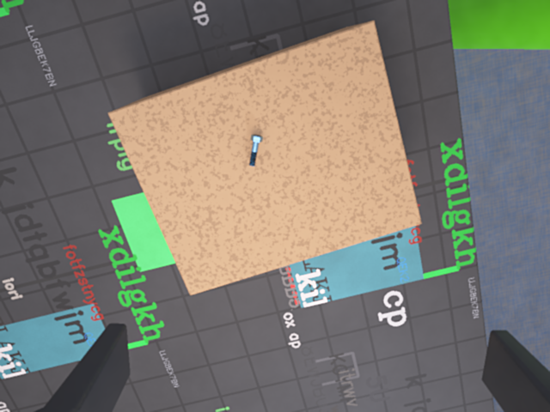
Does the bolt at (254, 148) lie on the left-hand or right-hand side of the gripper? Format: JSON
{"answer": "left"}

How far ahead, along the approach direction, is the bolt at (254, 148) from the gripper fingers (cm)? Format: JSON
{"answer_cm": 17.4}

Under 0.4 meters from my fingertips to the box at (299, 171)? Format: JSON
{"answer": true}

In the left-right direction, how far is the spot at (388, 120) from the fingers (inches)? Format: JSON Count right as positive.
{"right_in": 2.4}

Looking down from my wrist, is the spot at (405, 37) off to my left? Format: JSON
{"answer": false}

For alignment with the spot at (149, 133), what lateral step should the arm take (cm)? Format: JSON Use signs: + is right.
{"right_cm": -8.0}

